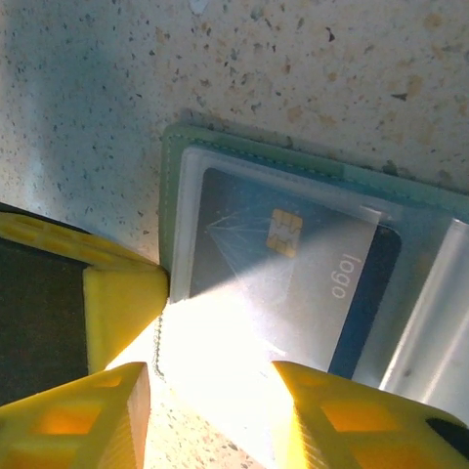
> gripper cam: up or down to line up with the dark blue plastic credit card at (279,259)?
Up.
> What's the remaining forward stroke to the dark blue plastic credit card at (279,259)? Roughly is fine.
2 cm.
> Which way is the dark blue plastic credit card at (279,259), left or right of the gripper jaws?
Right.
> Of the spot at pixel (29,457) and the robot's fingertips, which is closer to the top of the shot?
The robot's fingertips.
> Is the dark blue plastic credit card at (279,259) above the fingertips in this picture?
Yes.
